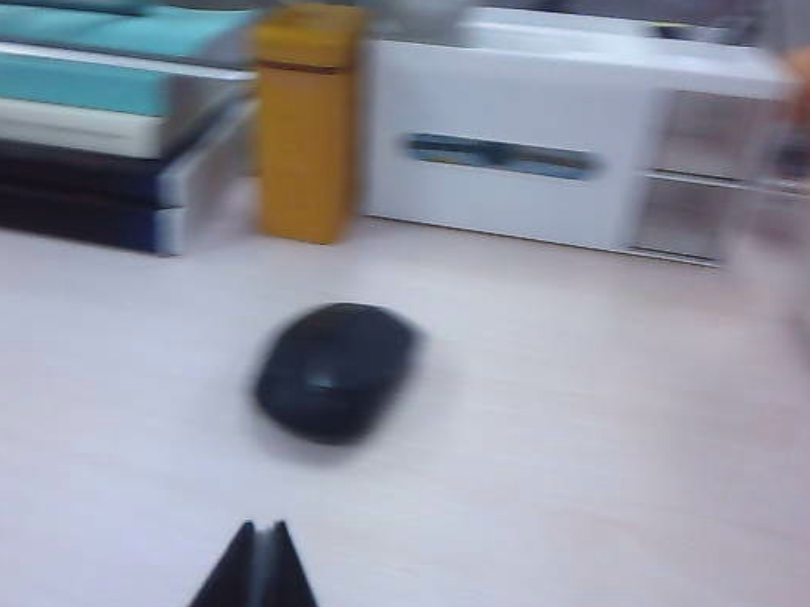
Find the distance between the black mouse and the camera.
30.9 cm
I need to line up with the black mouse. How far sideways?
0.9 cm right
